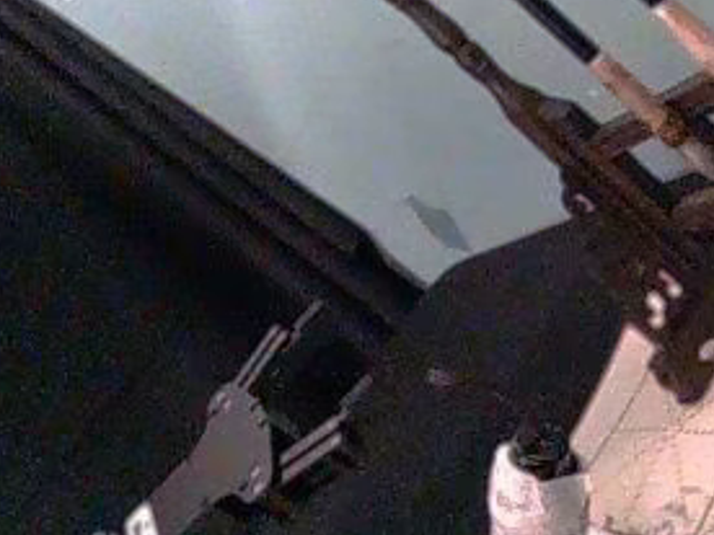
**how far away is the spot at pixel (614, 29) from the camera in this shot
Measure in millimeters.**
Looks like 531 mm.

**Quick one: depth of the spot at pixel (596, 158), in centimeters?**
Roughly 40.3 cm.

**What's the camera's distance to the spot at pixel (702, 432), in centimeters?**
I'd say 39.6 cm.

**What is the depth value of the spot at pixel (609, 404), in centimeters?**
Close to 48.3 cm.

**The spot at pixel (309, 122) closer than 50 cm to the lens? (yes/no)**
no

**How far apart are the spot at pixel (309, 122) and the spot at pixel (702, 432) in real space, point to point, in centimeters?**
That's roughly 55.8 cm.

